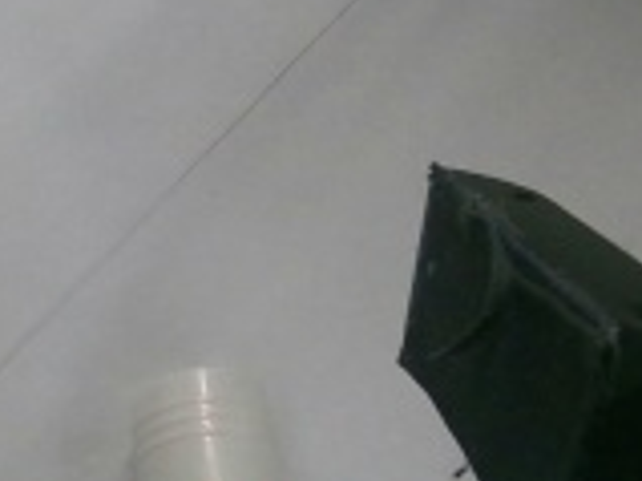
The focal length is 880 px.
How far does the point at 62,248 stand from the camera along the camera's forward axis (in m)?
0.191

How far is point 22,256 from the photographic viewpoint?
18.8 centimetres

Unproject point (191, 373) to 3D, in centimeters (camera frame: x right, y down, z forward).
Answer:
(-2.3, 2.3, 15.3)

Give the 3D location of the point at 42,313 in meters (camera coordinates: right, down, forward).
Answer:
(-0.059, 0.015, 0.180)

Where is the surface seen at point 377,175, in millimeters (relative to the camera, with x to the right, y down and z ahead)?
(12, -15, 220)

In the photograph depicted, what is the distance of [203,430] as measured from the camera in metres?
0.147

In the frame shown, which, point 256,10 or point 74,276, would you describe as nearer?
point 74,276

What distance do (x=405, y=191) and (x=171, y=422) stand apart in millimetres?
93

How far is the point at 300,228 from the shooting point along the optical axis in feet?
0.677

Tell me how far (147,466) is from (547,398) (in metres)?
0.081

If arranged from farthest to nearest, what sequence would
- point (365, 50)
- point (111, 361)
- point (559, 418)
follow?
1. point (365, 50)
2. point (111, 361)
3. point (559, 418)

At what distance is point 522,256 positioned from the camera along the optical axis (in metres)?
0.096

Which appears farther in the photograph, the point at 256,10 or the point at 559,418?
the point at 256,10

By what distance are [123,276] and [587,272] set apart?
11.9 cm

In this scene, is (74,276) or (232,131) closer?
(74,276)

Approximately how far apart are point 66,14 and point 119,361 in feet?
0.350

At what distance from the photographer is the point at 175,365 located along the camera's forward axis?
179mm

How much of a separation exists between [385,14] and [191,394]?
0.461ft

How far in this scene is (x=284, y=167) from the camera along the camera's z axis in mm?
216

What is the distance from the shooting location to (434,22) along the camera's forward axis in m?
0.255

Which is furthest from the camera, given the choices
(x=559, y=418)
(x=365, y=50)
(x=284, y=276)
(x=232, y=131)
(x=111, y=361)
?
(x=365, y=50)

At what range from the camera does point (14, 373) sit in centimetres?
17.1
